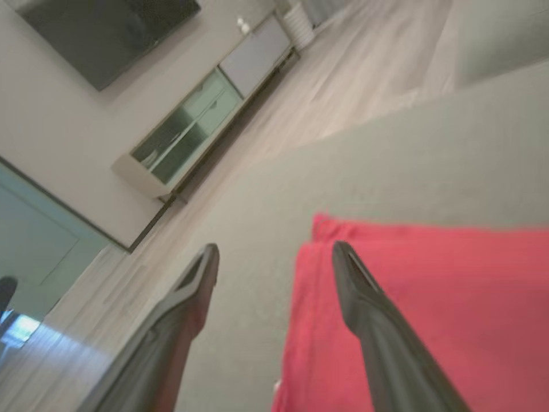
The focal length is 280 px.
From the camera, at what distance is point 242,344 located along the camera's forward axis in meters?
0.227

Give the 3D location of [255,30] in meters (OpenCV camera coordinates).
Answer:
(-0.165, -1.507, 2.533)

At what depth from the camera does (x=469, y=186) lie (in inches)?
7.46

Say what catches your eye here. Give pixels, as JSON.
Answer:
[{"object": "garment", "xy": [476, 309]}]

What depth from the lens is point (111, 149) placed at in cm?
209.4

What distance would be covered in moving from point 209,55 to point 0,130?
5.539 ft

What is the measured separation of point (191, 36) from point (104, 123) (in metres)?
1.103

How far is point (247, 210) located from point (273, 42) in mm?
2734

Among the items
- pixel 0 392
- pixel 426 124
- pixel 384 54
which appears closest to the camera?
pixel 426 124

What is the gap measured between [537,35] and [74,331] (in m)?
2.442

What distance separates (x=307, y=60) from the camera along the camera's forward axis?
264.1cm

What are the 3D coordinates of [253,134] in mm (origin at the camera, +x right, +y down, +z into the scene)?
(-155, -532, 2150)

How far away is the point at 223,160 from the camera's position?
2197 mm

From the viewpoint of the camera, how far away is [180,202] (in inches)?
85.18

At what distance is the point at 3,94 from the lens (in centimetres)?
171.4

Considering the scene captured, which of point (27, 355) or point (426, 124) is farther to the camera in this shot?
point (27, 355)

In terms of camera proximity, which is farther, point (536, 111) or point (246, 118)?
point (246, 118)

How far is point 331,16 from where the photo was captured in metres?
3.496
